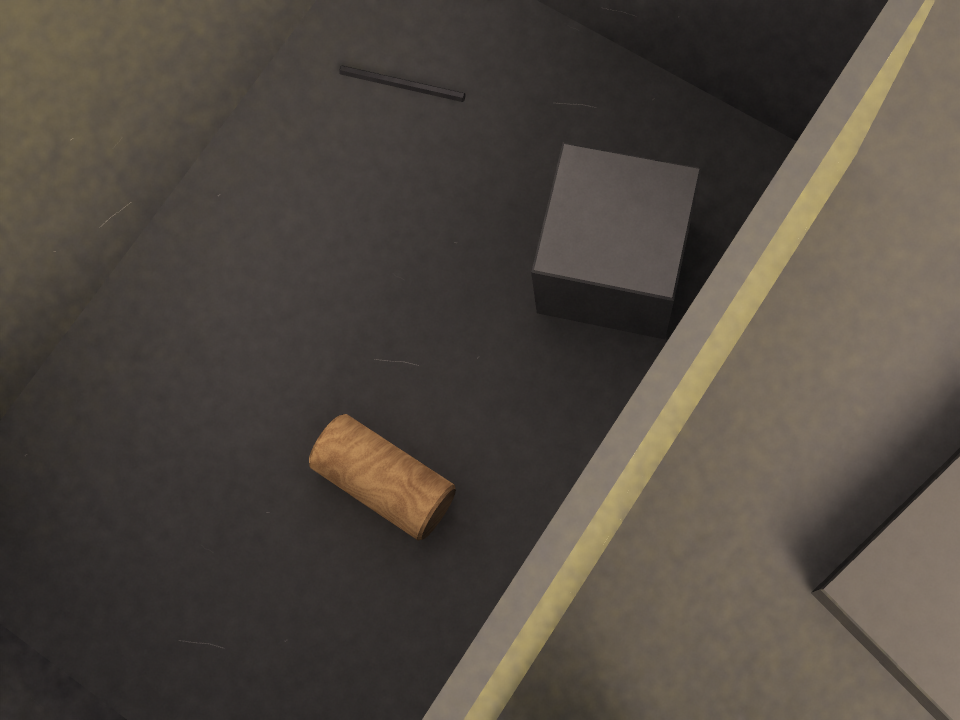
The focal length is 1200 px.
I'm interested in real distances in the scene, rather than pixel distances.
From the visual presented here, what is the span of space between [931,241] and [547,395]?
0.583ft

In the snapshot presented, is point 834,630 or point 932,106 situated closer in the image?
point 834,630

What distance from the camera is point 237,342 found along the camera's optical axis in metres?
0.53

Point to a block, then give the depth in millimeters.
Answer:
[614, 239], 467 millimeters

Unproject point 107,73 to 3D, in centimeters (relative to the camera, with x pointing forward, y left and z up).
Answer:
(46.1, 14.3, 11.0)

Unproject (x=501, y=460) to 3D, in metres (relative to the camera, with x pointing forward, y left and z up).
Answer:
(0.505, -0.009, -0.042)

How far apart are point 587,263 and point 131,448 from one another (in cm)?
21.4

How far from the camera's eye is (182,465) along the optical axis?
1.695 ft

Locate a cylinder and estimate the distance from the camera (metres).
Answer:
(381,476), 0.481 metres

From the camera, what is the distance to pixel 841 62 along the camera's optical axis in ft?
1.50

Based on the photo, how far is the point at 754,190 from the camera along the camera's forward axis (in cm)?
52.6

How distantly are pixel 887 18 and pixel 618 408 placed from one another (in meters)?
0.20

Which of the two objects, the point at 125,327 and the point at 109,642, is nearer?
the point at 109,642

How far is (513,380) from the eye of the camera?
20.22 inches

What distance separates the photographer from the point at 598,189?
18.61 inches

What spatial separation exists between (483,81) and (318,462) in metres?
0.19

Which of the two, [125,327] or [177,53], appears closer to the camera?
[177,53]

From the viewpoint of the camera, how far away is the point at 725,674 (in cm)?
47.9

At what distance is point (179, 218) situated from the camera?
0.55m
